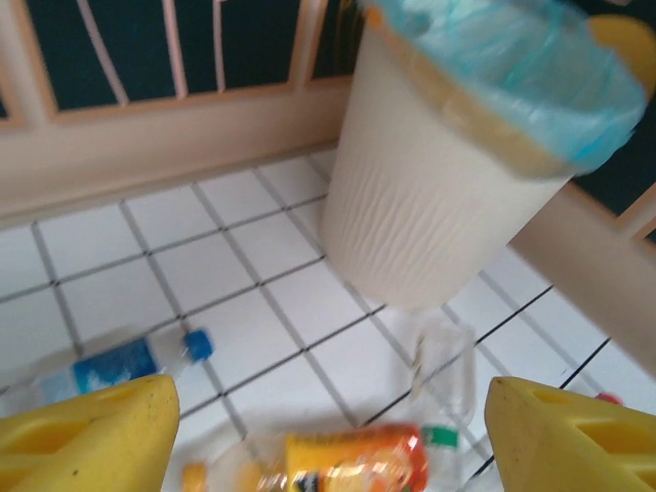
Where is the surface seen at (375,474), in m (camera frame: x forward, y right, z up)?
(0.331, 0.041, -0.186)

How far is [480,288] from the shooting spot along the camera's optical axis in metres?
0.576

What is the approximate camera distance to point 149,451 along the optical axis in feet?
0.265

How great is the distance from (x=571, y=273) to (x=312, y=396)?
48.3cm

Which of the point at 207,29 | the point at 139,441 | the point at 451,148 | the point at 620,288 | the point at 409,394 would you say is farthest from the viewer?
the point at 620,288

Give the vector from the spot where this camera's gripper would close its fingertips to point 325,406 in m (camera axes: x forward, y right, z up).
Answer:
(0.323, -0.002, -0.129)

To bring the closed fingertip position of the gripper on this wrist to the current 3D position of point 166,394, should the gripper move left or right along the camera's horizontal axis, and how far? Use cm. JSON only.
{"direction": "left", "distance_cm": 3.7}

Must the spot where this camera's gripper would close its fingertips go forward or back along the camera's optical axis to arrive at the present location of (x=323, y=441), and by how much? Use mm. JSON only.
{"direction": "forward", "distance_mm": 248}

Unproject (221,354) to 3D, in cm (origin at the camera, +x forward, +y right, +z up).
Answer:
(42.9, -11.0, -11.2)

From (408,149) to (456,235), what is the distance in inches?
3.81

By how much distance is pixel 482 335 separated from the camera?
1.712ft

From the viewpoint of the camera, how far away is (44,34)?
1.296 ft

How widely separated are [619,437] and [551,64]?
494 millimetres

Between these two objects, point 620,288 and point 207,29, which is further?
point 620,288

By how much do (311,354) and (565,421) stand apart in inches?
15.67

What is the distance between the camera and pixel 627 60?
1.678ft

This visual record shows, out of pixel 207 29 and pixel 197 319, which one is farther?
pixel 207 29

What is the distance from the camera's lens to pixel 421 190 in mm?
362

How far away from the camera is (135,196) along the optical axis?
545mm

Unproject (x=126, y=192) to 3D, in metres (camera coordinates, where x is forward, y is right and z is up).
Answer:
(0.546, -0.270, 0.076)

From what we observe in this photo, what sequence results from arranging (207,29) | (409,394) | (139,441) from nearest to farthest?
(139,441)
(409,394)
(207,29)

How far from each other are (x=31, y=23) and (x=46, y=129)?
11.4cm

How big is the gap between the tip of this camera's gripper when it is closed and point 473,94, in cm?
25.9

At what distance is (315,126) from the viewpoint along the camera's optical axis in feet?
2.341

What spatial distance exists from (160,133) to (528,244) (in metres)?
0.608

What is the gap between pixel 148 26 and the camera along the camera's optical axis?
443 mm

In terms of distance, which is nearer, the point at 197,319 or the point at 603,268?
the point at 197,319
